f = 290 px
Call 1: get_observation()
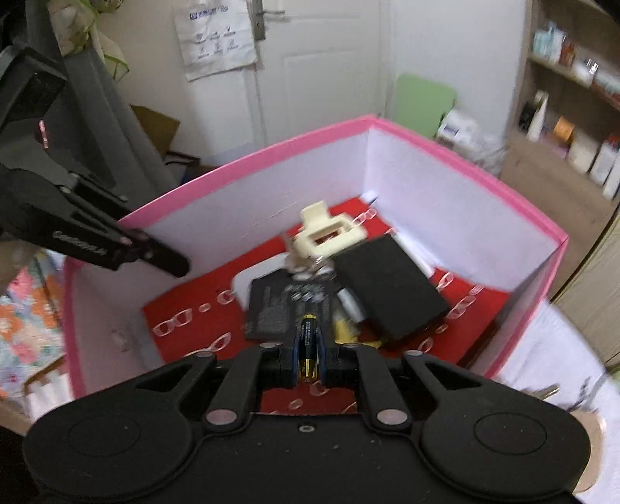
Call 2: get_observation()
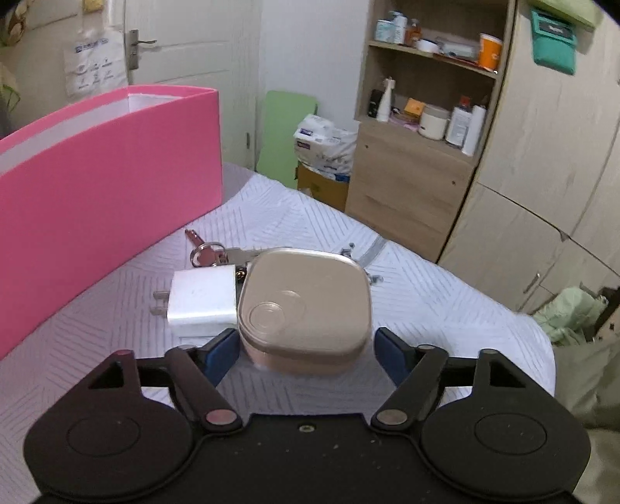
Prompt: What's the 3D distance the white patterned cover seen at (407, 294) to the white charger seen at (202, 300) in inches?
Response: 5.4 in

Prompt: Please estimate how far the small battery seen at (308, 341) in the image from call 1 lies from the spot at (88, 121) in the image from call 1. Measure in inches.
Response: 25.9 in

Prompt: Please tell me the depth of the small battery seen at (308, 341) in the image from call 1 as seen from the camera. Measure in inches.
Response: 4.6 in

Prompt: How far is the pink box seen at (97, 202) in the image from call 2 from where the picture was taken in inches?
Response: 6.0 in

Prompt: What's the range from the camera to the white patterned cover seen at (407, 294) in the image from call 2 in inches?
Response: 7.7 in

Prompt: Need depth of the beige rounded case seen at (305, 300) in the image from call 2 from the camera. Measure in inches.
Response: 6.1 in

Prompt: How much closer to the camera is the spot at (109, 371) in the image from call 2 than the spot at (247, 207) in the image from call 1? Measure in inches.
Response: 6.4 in

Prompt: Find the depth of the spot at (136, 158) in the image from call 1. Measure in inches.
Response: 25.0 in

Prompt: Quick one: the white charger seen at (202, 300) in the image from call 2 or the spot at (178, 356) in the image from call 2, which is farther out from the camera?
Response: the white charger seen at (202, 300) in the image from call 2

